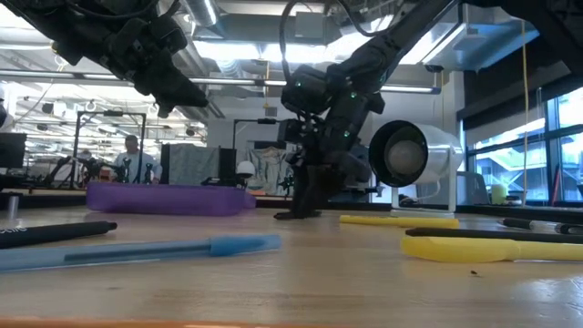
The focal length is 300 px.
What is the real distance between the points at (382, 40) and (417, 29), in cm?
5.3
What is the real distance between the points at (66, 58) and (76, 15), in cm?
7.1
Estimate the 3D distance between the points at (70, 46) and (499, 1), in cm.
63.8
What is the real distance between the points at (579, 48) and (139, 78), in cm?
59.6
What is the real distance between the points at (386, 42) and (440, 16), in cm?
9.3
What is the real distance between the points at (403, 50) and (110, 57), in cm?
39.1
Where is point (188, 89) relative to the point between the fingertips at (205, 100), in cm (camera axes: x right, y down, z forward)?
-1.9, -1.1, -1.9
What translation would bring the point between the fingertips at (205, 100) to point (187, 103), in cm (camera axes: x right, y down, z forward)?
-3.0, 0.2, 0.9
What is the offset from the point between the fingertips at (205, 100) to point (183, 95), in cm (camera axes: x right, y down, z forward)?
-2.4, -0.3, -2.1
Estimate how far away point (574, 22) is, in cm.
39.0
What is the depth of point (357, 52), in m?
0.434
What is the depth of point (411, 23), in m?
0.440
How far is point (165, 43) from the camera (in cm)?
43.8
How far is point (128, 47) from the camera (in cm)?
34.3
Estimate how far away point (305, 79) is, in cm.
46.2
